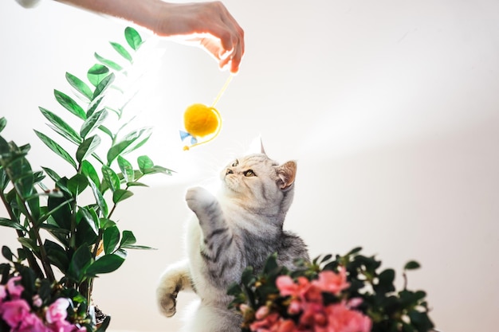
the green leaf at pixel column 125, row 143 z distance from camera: 1.1 m.
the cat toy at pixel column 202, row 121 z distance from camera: 1.1 m.
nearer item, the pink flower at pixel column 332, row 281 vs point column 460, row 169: The pink flower at pixel column 332, row 281.
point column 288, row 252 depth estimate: 1.2 m.
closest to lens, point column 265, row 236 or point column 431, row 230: Point column 265, row 236.
